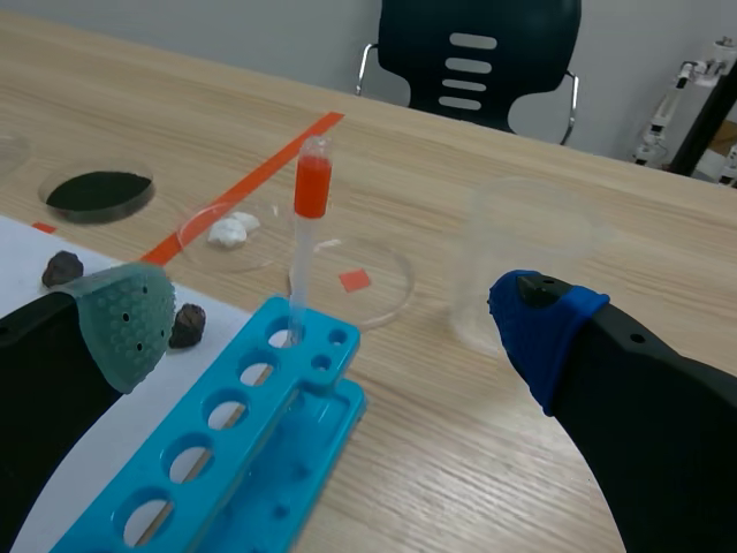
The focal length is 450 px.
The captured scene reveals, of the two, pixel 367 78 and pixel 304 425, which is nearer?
pixel 304 425

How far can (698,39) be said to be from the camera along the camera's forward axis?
139.1 centimetres

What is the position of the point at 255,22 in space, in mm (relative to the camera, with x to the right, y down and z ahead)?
(-303, -631, 1119)

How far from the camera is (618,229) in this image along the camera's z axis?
0.422 meters

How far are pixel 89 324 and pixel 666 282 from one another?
1.347 ft

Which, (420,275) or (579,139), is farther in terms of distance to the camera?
(579,139)

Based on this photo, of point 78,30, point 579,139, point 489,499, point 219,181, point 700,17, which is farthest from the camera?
point 579,139

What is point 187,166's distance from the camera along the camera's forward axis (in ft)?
1.438

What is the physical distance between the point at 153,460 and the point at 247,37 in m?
1.218

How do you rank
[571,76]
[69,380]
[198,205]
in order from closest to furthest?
1. [69,380]
2. [198,205]
3. [571,76]

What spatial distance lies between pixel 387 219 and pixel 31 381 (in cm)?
33.5

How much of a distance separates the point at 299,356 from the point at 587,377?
0.449ft

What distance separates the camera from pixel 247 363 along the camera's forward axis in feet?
0.654

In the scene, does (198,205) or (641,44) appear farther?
(641,44)

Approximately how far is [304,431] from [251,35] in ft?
3.847

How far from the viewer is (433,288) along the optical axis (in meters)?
0.343

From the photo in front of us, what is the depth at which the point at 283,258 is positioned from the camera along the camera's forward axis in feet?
1.157

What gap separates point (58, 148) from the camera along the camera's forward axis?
44.3cm

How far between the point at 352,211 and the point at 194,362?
7.63 inches

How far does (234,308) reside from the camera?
31.1cm

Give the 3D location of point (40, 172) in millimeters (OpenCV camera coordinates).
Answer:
(-309, -94, 411)

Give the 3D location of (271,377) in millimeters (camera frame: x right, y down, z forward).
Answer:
(-45, 44, 194)

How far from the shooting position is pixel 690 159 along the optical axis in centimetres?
158.0
